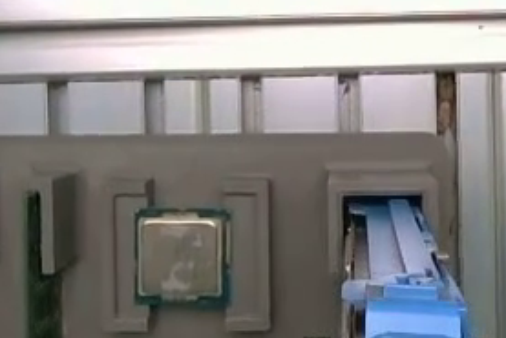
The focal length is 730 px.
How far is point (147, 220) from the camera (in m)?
0.279
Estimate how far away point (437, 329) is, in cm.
13.0
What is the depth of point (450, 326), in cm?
13.0
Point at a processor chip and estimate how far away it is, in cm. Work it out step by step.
Pixel: (181, 245)
Endpoints: (181, 211), (181, 302)
Size in the image = 302 − 211 = 91 px
Real size ≈ 3.5 cm
Depth = focal length × real size ÷ size in the image = 730 × 3.5 ÷ 91 = 28.1 cm
